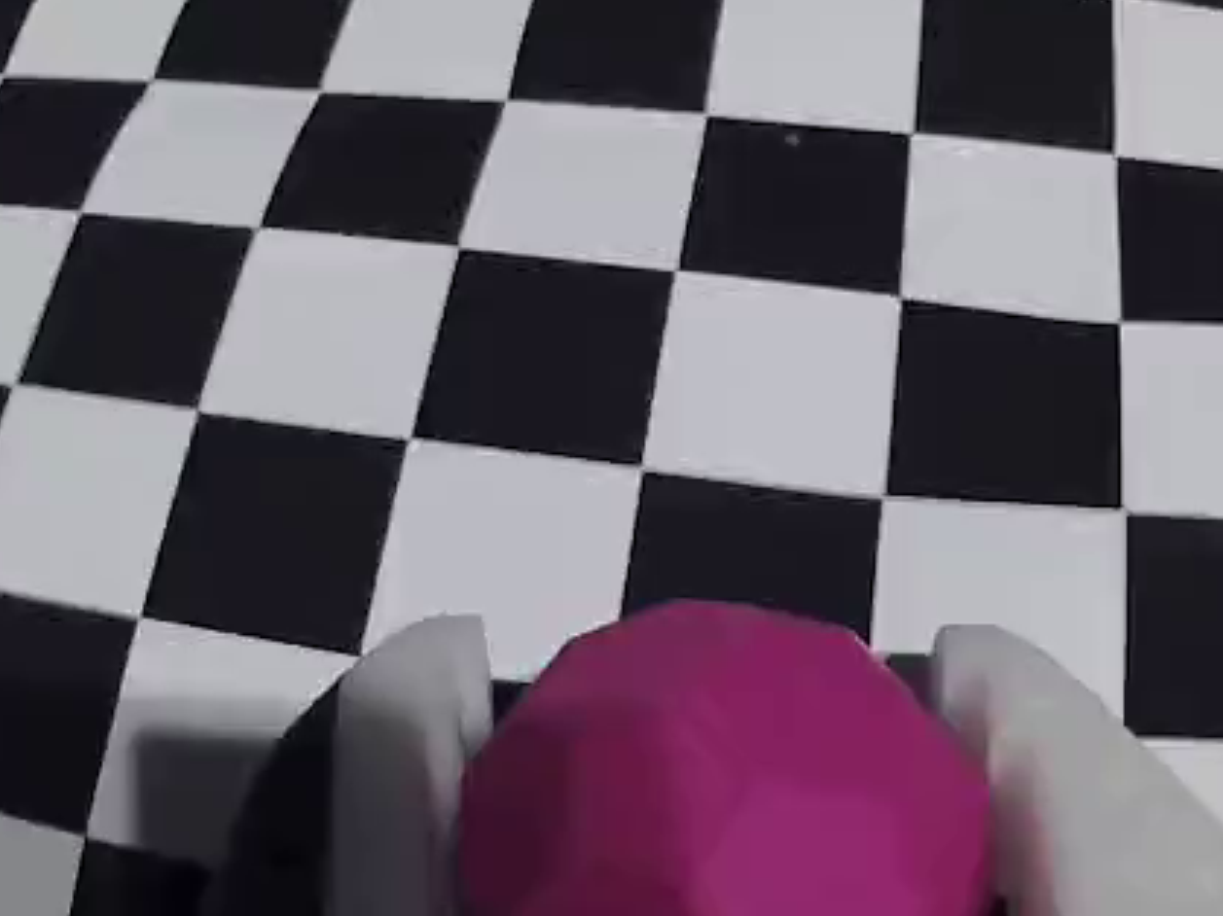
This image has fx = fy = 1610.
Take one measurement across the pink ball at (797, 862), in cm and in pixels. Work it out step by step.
True size ≈ 3.2 cm
Edges: (460, 841), (990, 874)
Apparent size = √((990 − 460)² + (874 − 841)²) = 531 px
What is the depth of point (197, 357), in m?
0.137
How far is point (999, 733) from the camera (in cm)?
10.0
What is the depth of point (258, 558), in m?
0.126
